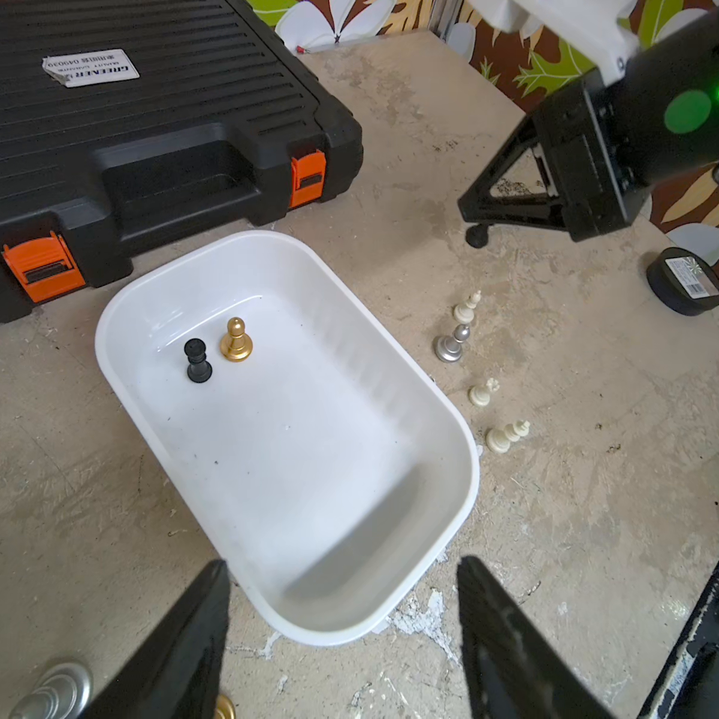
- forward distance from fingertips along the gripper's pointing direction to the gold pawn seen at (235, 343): 224 mm
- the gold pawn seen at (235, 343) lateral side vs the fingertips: Left
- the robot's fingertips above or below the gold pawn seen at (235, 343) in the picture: Below
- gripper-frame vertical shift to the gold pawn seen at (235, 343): Down 49 mm
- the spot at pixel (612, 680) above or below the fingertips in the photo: Below
